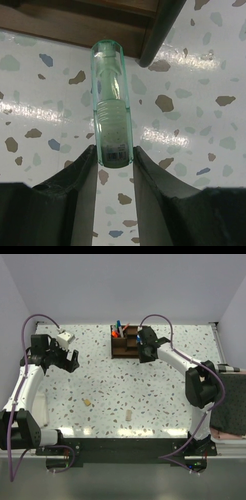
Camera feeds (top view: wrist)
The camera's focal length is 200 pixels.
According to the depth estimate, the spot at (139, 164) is 10.7 centimeters from the camera.
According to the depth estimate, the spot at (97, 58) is 13.1 centimeters from the camera.
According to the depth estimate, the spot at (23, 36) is 19.0 centimeters from the camera.
